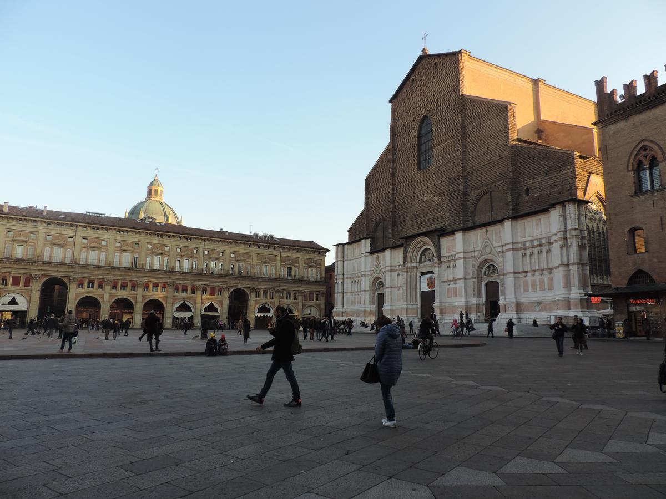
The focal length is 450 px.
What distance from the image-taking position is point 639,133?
88.6 feet

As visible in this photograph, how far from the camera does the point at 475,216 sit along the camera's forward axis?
40469 mm

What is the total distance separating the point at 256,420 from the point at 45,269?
54.2 meters

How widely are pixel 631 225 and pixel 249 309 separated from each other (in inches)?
1810

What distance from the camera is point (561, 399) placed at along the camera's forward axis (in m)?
7.64

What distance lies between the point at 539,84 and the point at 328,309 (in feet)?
138

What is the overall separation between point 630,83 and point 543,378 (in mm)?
25785

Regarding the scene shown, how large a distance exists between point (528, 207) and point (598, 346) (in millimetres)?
16702

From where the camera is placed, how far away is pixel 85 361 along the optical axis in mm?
13352

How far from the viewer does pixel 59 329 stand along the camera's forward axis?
29.8 m

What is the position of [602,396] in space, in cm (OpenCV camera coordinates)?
(478, 261, 793)

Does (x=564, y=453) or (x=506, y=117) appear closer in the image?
(x=564, y=453)

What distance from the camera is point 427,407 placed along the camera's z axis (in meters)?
7.02

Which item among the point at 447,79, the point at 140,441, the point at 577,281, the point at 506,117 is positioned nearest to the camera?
the point at 140,441

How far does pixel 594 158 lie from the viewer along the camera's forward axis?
112ft

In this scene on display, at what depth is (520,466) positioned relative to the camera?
4.24 metres

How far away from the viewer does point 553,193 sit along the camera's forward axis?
3366 centimetres

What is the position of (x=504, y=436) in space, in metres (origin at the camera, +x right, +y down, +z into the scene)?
(2.05, 2.23, 5.33)

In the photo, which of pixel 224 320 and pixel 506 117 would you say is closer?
pixel 506 117

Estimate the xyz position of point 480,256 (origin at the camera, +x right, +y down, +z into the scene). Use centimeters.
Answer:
(1283, 60, 3891)

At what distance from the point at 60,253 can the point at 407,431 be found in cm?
5605

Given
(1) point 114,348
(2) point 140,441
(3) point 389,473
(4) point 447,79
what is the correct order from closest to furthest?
(3) point 389,473 < (2) point 140,441 < (1) point 114,348 < (4) point 447,79

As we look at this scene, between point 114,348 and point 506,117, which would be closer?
point 114,348
